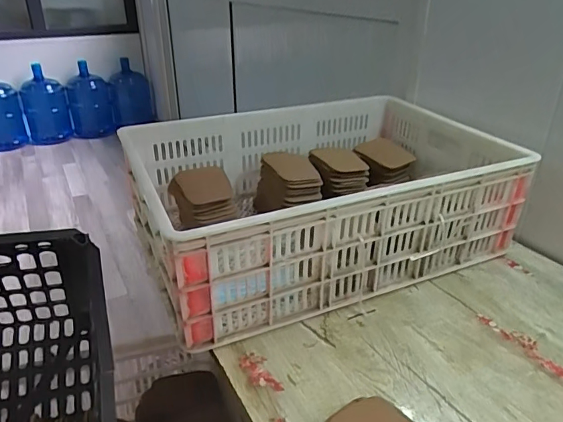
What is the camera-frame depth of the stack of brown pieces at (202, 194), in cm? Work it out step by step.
Opposite edges: (169, 194), (230, 181)
Physical size across the view ≈ 11.3 cm
Size in pixels = sqrt((230 - 169)^2 + (194 - 181)^2) = 62 px
Focal length ≈ 450 px
Distance from the camera = focal length * physical size / size in pixels = 450 * 11.3 / 62 = 82.0 cm
